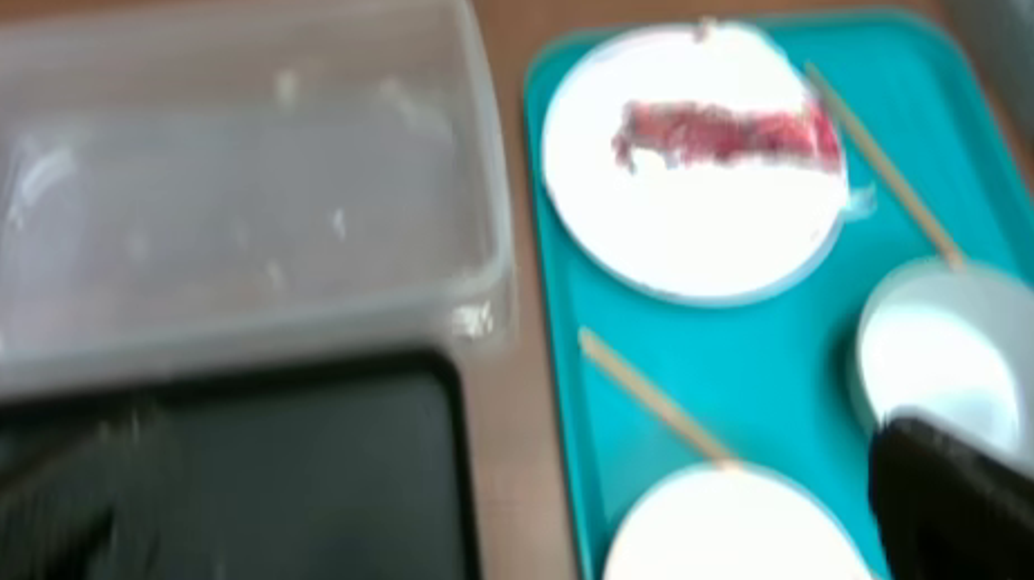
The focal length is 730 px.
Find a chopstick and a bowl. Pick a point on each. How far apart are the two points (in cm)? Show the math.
Chopstick: at (609, 361), depth ≈ 41.1 cm
Bowl: at (967, 359), depth ≈ 40.8 cm
Difference in the image plane ≈ 20.3 cm
Depth difference = 41.1 - 40.8 = 0.3 cm
Total distance = √(difference in the image plane² + depth difference²) = √(20.3² + 0.3²) = 20.3 cm
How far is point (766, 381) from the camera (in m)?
0.408
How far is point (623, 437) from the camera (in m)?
0.394
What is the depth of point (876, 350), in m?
0.406
